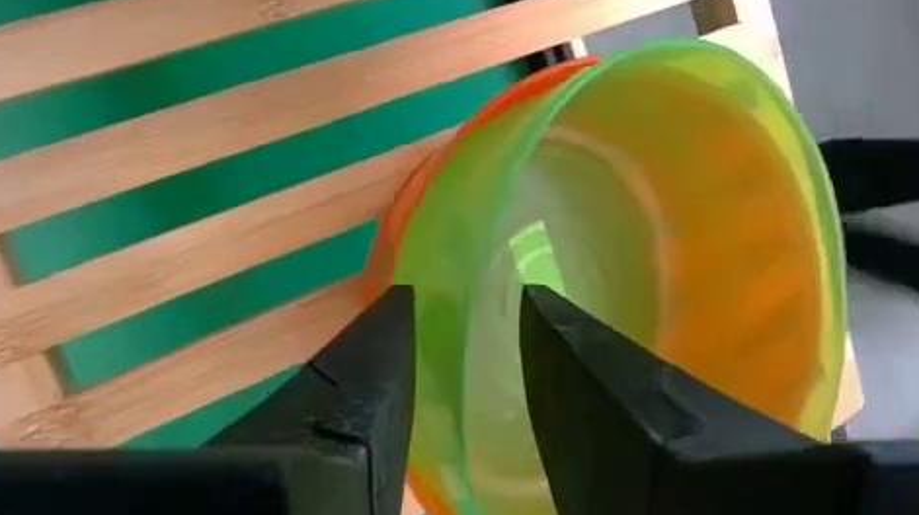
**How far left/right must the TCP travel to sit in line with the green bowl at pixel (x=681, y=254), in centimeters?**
6 right

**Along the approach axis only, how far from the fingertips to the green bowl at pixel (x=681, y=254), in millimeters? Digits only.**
65

